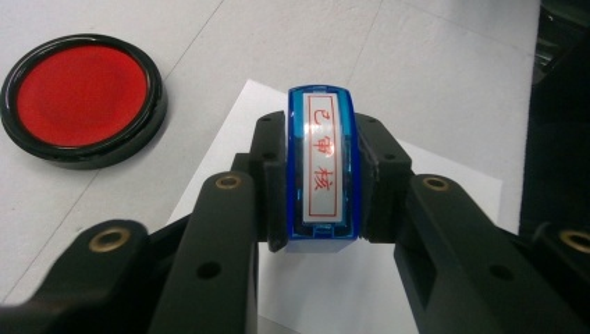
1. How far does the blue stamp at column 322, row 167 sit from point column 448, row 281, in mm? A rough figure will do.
47
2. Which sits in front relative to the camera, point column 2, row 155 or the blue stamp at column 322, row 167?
blue stamp at column 322, row 167
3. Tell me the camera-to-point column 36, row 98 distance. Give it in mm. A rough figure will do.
137
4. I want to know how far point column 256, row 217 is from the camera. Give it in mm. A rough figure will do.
74
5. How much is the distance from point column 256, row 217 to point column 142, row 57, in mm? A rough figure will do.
122
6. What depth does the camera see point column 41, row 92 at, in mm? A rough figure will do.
138
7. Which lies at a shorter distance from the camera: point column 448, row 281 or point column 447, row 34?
point column 448, row 281
